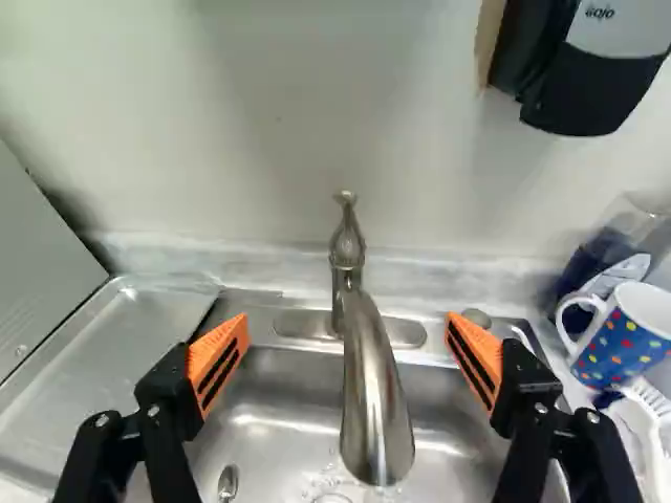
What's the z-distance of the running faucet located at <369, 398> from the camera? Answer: It's about 0.164 metres away.
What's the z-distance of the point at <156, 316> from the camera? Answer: It's about 0.444 metres away.
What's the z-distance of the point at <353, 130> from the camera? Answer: It's about 0.324 metres away.
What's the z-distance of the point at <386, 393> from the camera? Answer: It's about 0.163 metres away.
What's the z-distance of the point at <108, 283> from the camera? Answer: It's about 0.479 metres away.
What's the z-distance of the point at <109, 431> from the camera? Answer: It's about 0.096 metres away.
